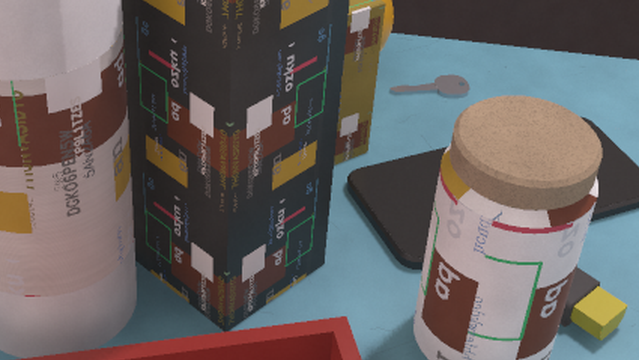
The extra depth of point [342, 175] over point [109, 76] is 18 cm.
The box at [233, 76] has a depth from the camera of 42 cm.
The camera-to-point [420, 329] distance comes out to 50 cm.
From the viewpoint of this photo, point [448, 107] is 66 cm away.
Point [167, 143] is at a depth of 47 cm.
